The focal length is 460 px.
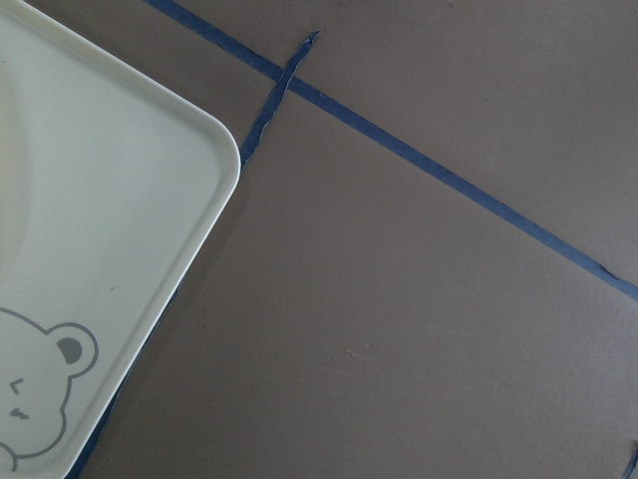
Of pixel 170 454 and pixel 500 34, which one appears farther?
pixel 500 34

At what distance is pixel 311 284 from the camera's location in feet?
1.069

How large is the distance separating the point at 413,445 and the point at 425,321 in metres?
0.093

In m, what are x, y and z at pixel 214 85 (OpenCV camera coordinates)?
(-0.069, -0.103, 0.306)

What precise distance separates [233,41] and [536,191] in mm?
249

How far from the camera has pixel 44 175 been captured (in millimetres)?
286

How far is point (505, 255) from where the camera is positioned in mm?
355

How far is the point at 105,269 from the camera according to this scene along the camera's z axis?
29.5 centimetres

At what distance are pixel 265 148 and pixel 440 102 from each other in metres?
0.132

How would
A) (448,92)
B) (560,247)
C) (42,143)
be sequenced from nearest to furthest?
(42,143) < (448,92) < (560,247)

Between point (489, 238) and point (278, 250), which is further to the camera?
point (489, 238)

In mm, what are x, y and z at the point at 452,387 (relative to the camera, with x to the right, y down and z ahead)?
(100, 110, 351)

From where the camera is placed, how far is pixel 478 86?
344 millimetres

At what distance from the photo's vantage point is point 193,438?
31.3cm

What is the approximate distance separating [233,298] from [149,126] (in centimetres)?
12.5

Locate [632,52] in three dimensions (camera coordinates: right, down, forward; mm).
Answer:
(252, -153, 370)

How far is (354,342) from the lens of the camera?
33.4 centimetres

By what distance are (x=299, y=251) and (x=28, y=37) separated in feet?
0.702

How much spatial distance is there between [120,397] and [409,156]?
257mm

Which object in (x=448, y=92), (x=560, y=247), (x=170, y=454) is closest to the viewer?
(x=170, y=454)

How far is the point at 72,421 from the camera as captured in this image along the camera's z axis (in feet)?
0.964

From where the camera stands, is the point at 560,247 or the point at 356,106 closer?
the point at 356,106

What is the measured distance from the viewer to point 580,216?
367 mm
